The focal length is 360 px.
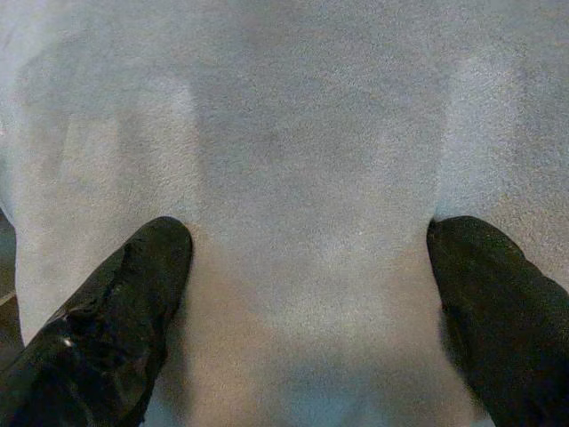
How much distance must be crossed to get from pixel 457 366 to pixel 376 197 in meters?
0.046

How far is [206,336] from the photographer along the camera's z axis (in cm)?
9.7

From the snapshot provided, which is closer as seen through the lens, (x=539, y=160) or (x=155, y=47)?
(x=539, y=160)

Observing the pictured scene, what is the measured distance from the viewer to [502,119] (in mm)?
91

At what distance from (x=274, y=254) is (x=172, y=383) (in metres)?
0.042

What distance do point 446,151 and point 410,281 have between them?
36 millimetres

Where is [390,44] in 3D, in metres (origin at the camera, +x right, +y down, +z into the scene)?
(0.028, -0.043, 0.092)

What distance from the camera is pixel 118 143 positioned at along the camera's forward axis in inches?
4.41

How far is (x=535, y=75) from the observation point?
87 mm

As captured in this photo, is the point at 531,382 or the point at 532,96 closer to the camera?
the point at 531,382

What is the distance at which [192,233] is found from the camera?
104mm

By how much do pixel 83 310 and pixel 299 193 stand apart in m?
0.058

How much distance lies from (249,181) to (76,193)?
0.191 feet

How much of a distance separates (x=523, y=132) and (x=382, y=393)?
0.242 feet

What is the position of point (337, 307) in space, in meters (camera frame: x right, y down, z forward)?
(0.014, 0.026, 0.096)

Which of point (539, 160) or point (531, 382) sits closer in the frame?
point (531, 382)

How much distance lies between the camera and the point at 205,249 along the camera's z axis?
102mm

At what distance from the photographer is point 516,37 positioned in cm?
8.7

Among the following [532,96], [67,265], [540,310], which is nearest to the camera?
[540,310]

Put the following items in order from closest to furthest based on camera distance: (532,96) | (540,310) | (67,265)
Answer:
(540,310), (532,96), (67,265)

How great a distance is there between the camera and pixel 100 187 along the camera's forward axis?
11.3 centimetres

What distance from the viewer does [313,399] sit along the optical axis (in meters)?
0.089

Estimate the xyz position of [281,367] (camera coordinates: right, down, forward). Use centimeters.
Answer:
(0.0, 4.1, 9.3)
